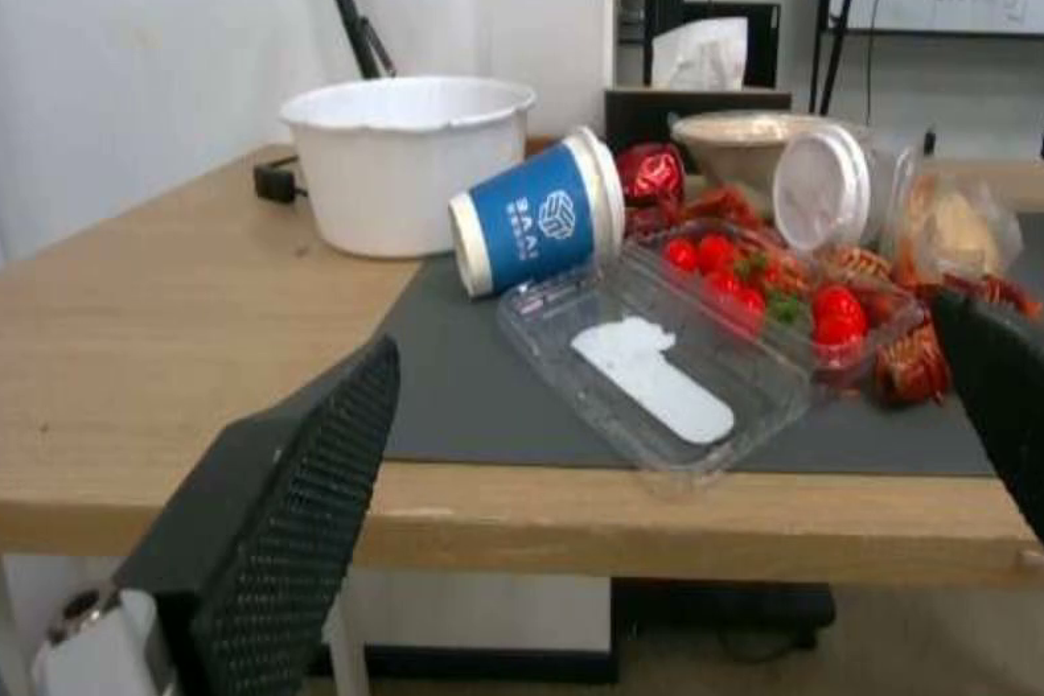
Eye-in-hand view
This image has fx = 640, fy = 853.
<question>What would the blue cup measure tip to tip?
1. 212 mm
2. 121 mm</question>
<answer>2</answer>
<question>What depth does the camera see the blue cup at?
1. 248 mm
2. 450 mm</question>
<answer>2</answer>
